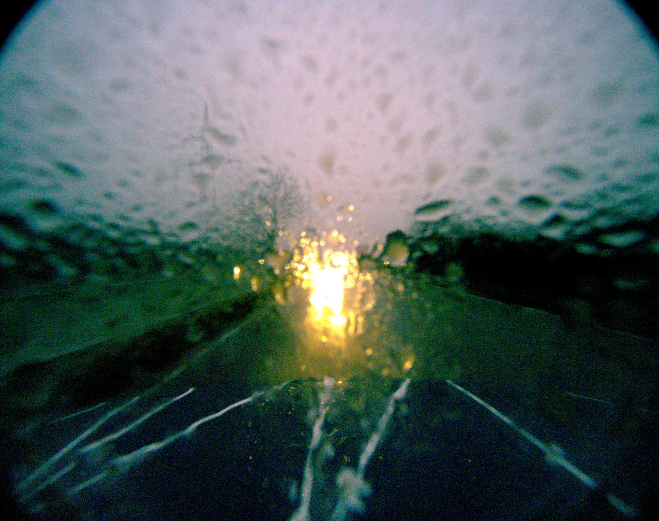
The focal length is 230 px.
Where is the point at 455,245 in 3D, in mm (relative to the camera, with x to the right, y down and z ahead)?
(11676, -1638, 21589)

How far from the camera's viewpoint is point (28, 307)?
28742 millimetres

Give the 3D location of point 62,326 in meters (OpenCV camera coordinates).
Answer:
(-21.85, 5.12, 18.85)

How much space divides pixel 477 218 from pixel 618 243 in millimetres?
13255

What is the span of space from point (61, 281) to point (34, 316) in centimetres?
5861

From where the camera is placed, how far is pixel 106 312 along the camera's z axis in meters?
24.3

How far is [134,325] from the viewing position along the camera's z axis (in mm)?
17787

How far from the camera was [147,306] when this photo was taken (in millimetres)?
27830

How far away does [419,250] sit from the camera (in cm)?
2885

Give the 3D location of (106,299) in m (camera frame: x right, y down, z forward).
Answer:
(-33.35, 5.34, 34.46)

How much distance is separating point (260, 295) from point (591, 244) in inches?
600

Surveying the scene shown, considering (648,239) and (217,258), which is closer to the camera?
(648,239)

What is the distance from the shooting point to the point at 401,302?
8.83 metres

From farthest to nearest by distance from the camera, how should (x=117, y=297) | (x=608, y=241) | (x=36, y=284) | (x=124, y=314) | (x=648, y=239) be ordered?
(x=36, y=284) > (x=117, y=297) > (x=124, y=314) > (x=608, y=241) > (x=648, y=239)

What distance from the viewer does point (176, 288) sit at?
46.3m

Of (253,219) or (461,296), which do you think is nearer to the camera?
(461,296)

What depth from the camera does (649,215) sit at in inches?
445

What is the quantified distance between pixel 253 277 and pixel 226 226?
54.4 m

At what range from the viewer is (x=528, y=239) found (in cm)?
1468

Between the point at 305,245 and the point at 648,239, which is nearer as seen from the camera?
the point at 648,239

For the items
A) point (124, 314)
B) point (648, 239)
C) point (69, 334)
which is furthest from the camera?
point (124, 314)

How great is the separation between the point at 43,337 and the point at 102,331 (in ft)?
11.0

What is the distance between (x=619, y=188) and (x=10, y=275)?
569 ft
